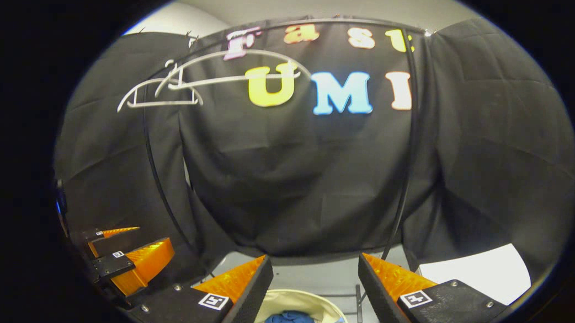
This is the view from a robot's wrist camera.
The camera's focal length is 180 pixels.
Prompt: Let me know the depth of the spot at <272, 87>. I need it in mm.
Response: Roughly 931 mm.

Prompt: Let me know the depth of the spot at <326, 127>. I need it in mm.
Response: Roughly 910 mm.

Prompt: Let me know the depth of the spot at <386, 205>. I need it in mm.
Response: Roughly 895 mm.

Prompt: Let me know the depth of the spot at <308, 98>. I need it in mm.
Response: Roughly 908 mm.

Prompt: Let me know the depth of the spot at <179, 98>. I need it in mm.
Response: Roughly 911 mm.

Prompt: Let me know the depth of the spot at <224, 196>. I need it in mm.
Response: Roughly 1002 mm.

